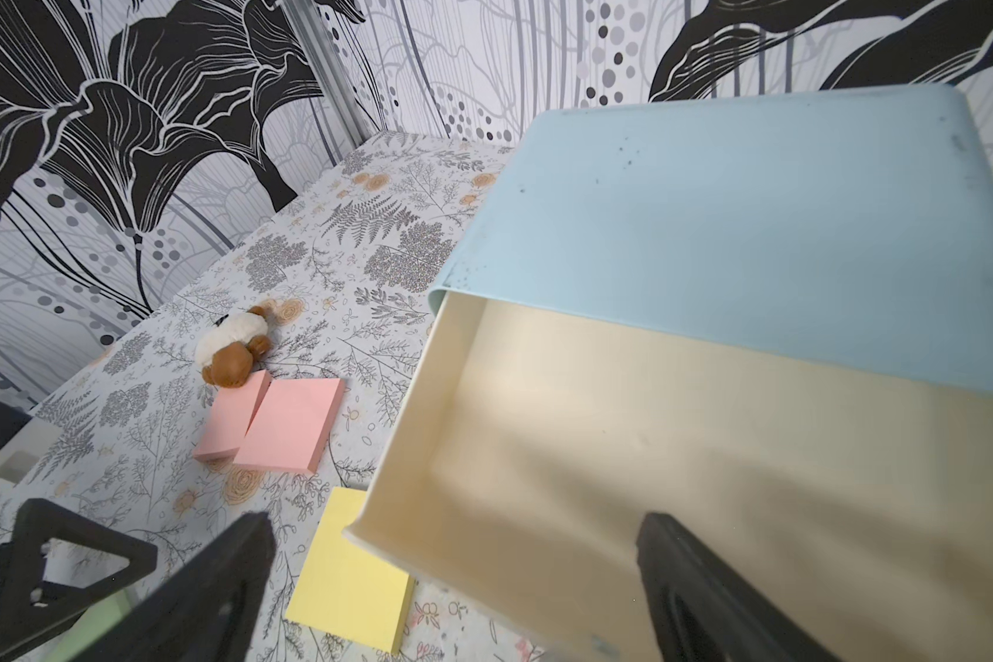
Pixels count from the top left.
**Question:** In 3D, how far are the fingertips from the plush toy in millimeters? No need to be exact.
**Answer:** 376

